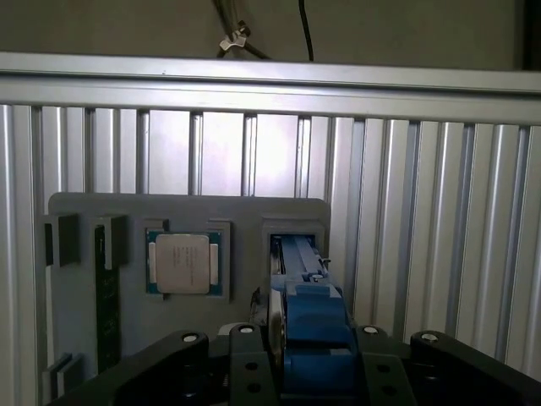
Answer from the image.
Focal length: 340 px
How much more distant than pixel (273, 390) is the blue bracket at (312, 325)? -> The blue bracket at (312, 325) is 32 mm farther back.
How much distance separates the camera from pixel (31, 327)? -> Around 255 mm.
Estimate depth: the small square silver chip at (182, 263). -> I'd say 234 mm.
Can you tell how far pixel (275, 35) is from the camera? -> I'd estimate 994 mm.
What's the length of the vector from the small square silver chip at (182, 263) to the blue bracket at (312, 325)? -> I'd say 142 mm.
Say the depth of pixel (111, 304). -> Its depth is about 240 mm.
